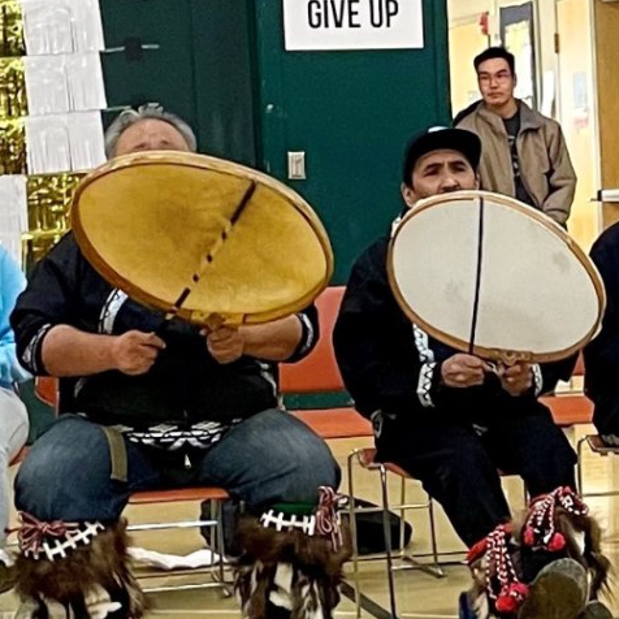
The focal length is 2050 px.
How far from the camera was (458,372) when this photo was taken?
397cm

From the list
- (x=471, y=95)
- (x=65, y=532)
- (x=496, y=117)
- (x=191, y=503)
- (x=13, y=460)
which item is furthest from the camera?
(x=471, y=95)

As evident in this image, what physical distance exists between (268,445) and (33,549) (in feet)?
1.59

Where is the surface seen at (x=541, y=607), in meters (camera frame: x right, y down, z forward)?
(0.44, 0.56, 3.84)

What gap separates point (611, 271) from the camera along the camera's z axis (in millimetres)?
4278

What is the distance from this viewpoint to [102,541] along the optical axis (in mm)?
3823

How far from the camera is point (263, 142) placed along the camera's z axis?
8.28m

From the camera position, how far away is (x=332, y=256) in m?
3.73

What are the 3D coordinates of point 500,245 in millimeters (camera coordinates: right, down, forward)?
(363, -123, 3899)

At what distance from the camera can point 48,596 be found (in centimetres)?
381

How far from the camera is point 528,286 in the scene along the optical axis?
3901 millimetres

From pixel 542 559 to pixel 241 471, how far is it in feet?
1.98

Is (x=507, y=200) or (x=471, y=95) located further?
(x=471, y=95)

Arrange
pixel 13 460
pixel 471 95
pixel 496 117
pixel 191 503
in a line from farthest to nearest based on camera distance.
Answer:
1. pixel 471 95
2. pixel 496 117
3. pixel 191 503
4. pixel 13 460

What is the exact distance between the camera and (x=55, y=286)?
4.00m

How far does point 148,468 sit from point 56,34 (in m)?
4.47

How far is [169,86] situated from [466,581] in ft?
12.4

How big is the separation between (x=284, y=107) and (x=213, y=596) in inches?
142

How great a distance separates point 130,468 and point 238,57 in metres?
4.59

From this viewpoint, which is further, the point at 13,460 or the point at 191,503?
the point at 191,503

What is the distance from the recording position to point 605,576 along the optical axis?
3.93 meters

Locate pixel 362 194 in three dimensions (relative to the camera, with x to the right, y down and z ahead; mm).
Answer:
(215, -469, 8365)

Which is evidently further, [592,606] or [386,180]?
[386,180]
